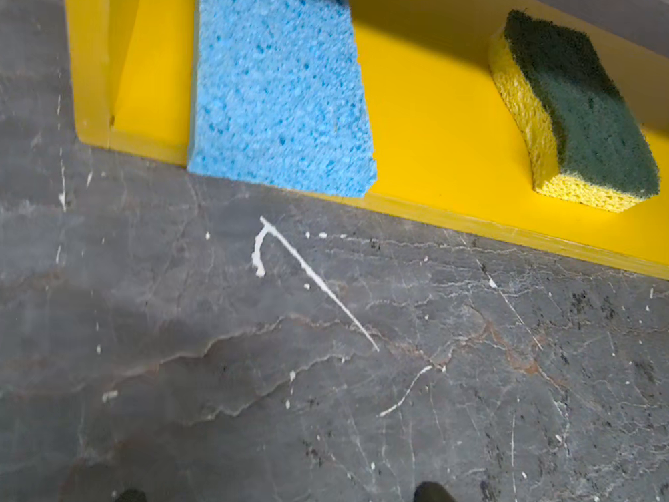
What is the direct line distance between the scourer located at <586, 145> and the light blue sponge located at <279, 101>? Roughly 16 cm
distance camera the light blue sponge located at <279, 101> Roughly 18 cm
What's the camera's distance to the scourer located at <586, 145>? Roughly 23 cm
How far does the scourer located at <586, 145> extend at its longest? Roughly 12 cm
